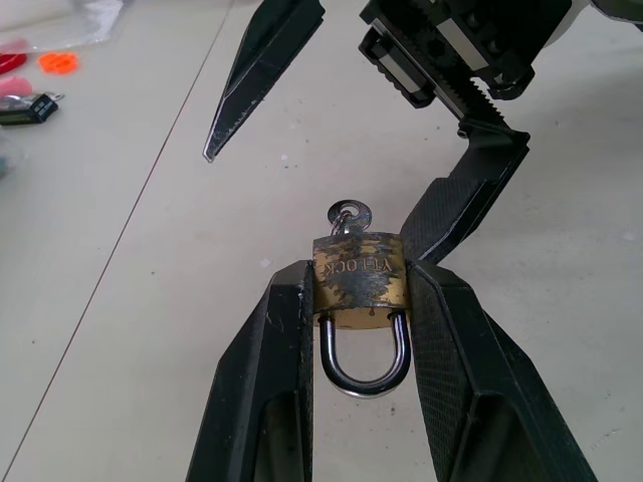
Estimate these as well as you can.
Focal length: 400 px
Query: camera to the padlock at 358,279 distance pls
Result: Approx. 9.1 cm
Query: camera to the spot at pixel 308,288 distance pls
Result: Approx. 8.8 cm
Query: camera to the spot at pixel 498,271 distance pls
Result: Approx. 19.3 cm
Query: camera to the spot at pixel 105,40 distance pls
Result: Approx. 45.3 cm
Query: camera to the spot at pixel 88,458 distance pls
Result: Approx. 16.7 cm
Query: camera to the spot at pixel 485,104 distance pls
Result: Approx. 13.2 cm
